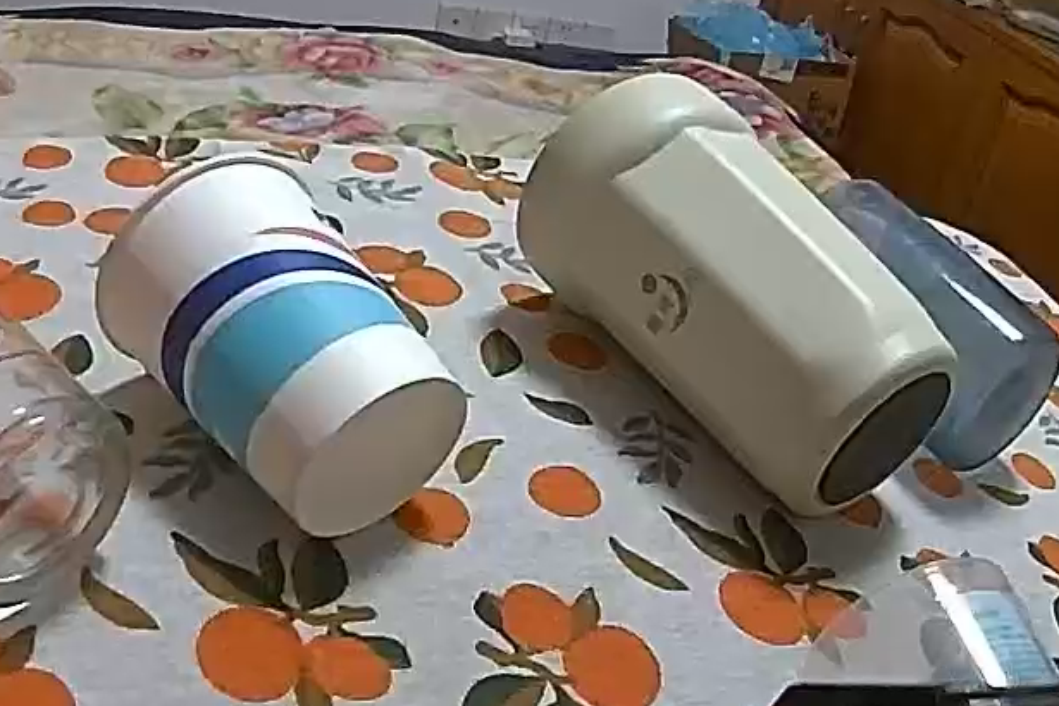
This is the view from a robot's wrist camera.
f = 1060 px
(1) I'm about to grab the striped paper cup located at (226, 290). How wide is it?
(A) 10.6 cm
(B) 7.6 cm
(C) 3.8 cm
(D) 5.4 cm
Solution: (D)
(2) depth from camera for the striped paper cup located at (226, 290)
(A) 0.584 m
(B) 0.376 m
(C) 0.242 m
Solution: (C)
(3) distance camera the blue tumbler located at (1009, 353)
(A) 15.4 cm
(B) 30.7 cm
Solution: (B)
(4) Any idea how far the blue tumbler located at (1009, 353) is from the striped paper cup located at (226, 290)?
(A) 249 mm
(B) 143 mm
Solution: (A)
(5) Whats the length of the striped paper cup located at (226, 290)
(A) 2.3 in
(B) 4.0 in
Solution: (B)
